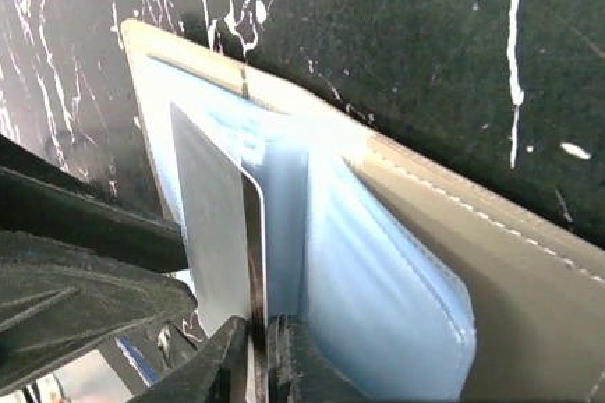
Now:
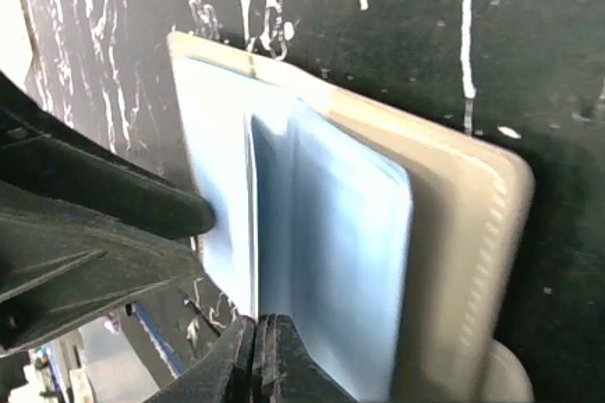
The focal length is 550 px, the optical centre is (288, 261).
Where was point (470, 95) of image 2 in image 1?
[517, 101]
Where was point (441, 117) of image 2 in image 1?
[475, 127]
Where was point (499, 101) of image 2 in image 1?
[561, 110]
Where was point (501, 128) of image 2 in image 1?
[563, 145]
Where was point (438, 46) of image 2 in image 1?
[472, 36]
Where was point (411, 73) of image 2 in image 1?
[432, 69]
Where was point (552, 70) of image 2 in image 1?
out of view
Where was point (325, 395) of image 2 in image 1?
on the gripper
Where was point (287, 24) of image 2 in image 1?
[259, 3]
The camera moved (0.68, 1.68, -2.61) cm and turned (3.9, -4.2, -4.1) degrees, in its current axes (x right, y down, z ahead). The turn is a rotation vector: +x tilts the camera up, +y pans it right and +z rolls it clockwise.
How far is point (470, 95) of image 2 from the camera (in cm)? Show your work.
In image 1: (517, 101)
Lens distortion: small
Without the rotation = (517, 101) rotated by (-3.9, 4.2, 4.1) degrees = (571, 154)
Disparity in x = 571 - 470 = 101 px
Pixels from centre = 571 - 288 = 283 px
Depth = (focal length * move right - pixels from centre * move ahead) / disparity = (550 * 0.68 - 283 * (-2.61)) / 101 = (374 - (-738.63)) / 101 = 1112.63 / 101 = 11.0 cm
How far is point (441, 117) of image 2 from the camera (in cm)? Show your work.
In image 1: (475, 127)
Lens distortion: small
Without the rotation = (475, 127) rotated by (-3.9, 4.2, 4.1) degrees = (526, 178)
Disparity in x = 526 - 441 = 85 px
Pixels from centre = 526 - 288 = 238 px
Depth = (focal length * move right - pixels from centre * move ahead) / disparity = (550 * 0.68 - 238 * (-2.61)) / 85 = (374 - (-621.18)) / 85 = 995.18 / 85 = 11.7 cm
